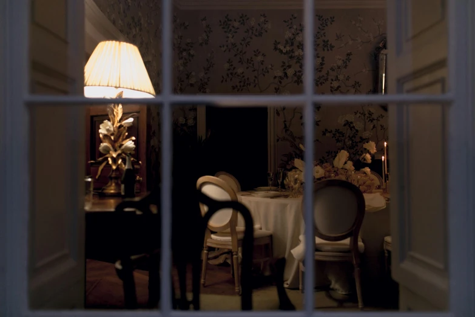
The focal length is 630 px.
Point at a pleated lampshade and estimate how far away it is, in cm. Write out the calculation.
Position in the image: (116, 72)
Endpoints: (85, 64), (151, 82)
Size in pixels = √((151 − 85)² + (82 − 64)²) = 68 px
Actual size ≈ 37.8 cm
Distance from the camera = focal length × actual size / size in pixels = 630 × 37.8 / 68 = 350.2 cm
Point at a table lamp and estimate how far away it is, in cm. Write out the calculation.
Position in the image: (116, 83)
Endpoints: (113, 195), (117, 42)
Size in pixels = √((117 − 113)² + (195 − 42)²) = 153 px
Actual size ≈ 86.6 cm
Distance from the camera = focal length × actual size / size in pixels = 630 × 86.6 / 153 = 356.6 cm
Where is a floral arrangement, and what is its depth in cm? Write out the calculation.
Position in the image: (342, 169)
Endpoints: (293, 165), (370, 171)
Size in pixels = √((370 − 293)² + (171 − 165)²) = 77 px
Actual size ≈ 60.0 cm
Distance from the camera = focal length × actual size / size in pixels = 630 × 60.0 / 77 = 490.9 cm
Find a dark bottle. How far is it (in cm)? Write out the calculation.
Position in the image: (128, 180)
Endpoints: (128, 155), (128, 197)
Size in pixels = 197 − 155 = 42 px
Actual size ≈ 24.0 cm
Distance from the camera = focal length × actual size / size in pixels = 630 × 24.0 / 42 = 360.0 cm
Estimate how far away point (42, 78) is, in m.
2.466
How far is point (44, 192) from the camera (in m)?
2.530
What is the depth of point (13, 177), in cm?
228.1
